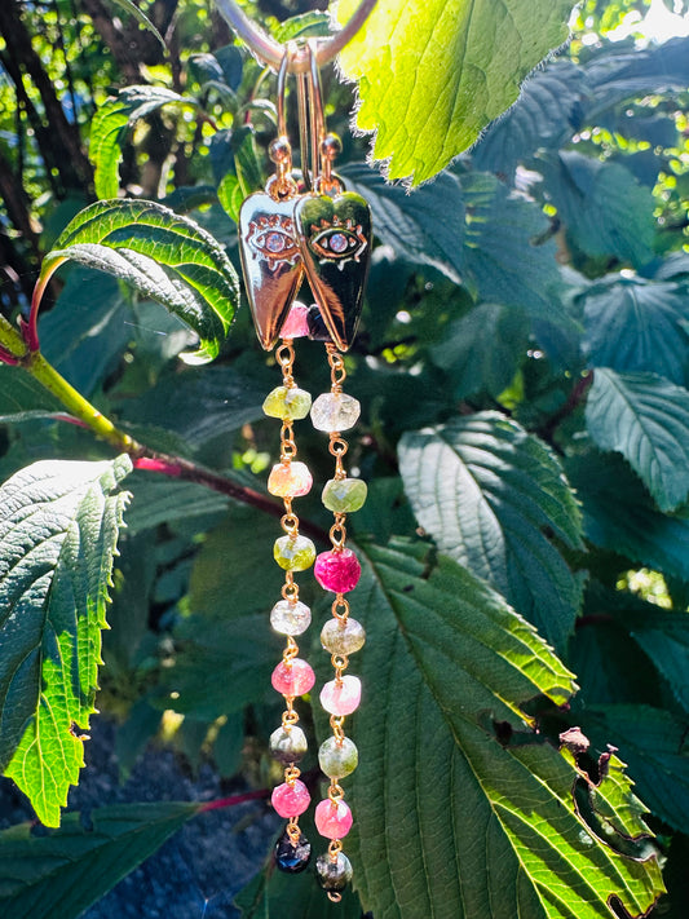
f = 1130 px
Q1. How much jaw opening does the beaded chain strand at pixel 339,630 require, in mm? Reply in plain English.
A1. The physical width of the beaded chain strand at pixel 339,630 comes out to 4 mm.

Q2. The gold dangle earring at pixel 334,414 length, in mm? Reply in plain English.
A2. The actual length of the gold dangle earring at pixel 334,414 is close to 86 mm.

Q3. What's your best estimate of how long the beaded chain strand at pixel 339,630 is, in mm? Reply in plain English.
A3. From one end to the other, the beaded chain strand at pixel 339,630 is roughly 59 mm.

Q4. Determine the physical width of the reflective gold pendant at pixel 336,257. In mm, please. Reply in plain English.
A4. To fit around the reflective gold pendant at pixel 336,257, the fingers should spread 6 mm.

